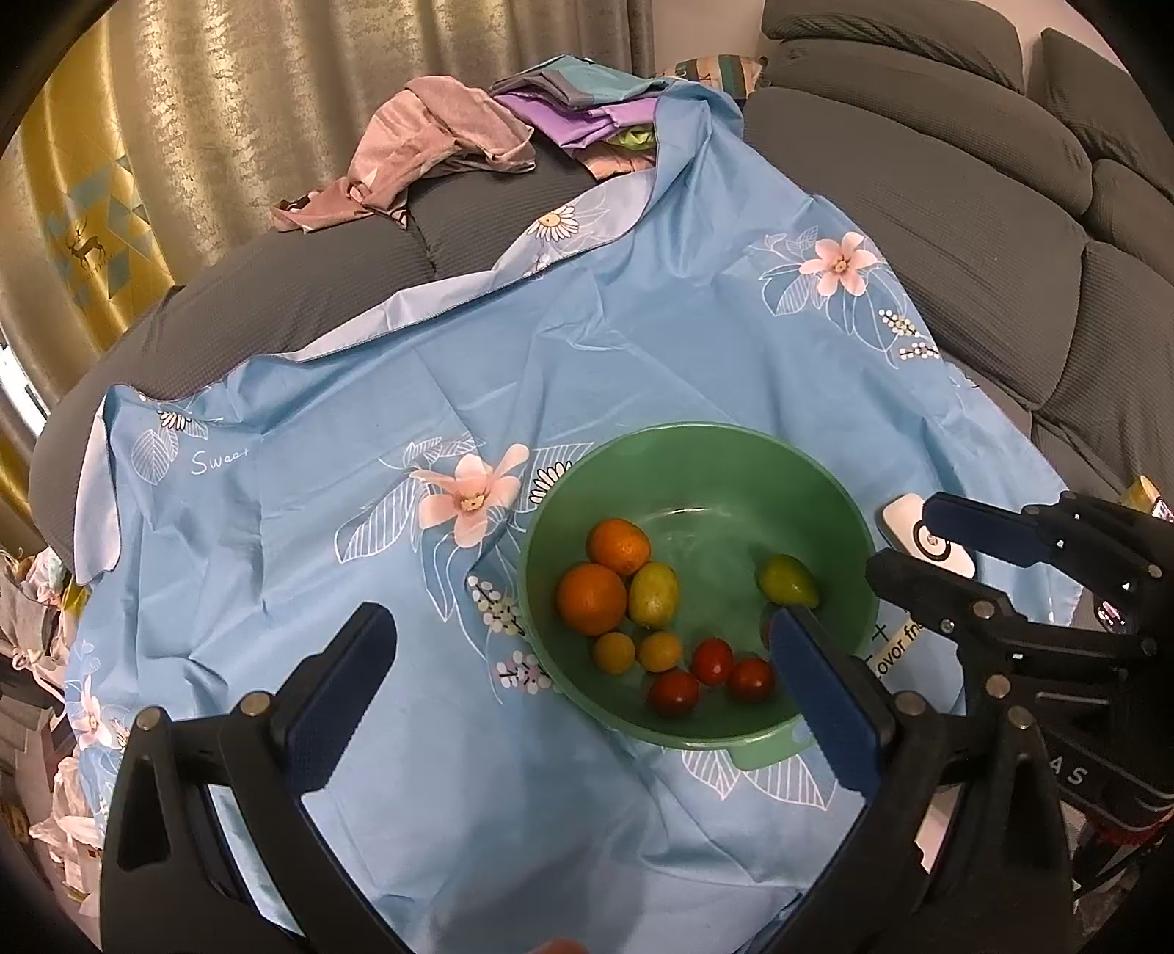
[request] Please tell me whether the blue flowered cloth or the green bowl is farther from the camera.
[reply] the blue flowered cloth
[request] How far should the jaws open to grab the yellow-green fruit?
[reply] approx. 1.2 inches
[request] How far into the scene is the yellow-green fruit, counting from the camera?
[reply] approx. 10.6 inches
